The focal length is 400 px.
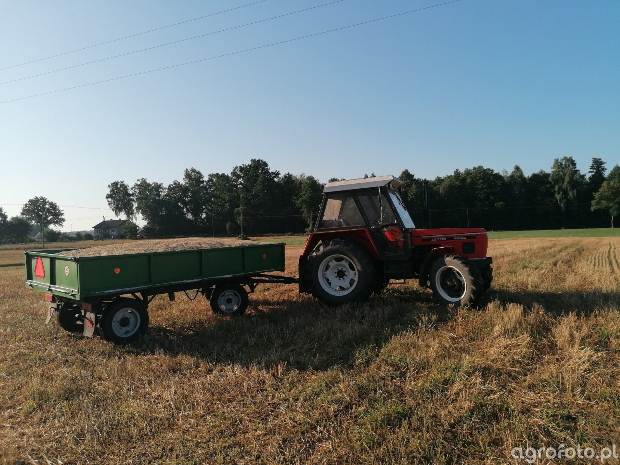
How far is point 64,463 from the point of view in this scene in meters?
2.98

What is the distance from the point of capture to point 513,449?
289 cm

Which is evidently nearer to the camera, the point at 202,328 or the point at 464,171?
the point at 202,328

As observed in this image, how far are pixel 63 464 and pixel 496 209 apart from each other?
248 feet

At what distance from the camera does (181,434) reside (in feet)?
10.8

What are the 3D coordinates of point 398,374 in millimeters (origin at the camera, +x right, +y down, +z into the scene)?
(917, 1473, 4109)

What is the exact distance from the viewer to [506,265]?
12125mm

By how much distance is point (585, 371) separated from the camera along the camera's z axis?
395cm

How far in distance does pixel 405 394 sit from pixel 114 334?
14.2ft

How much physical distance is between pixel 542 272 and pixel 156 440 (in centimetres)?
981

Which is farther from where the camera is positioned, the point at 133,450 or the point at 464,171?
the point at 464,171

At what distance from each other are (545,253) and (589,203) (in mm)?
67619

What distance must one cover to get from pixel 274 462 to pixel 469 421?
1622 mm

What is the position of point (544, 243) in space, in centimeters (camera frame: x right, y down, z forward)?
(1447, 68, 2441)

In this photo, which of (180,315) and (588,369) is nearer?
(588,369)

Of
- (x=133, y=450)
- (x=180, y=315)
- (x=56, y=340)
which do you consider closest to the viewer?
(x=133, y=450)

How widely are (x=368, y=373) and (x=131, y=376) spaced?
2701 millimetres

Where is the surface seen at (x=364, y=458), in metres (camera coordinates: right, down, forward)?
(0.40, 1.64, 2.87)

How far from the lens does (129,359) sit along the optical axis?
5.04m

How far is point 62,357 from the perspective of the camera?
5367 millimetres

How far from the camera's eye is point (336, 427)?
328 cm

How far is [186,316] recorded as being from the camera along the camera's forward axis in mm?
7332

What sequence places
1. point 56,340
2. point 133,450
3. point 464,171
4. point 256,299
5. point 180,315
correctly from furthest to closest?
point 464,171 > point 256,299 > point 180,315 > point 56,340 > point 133,450
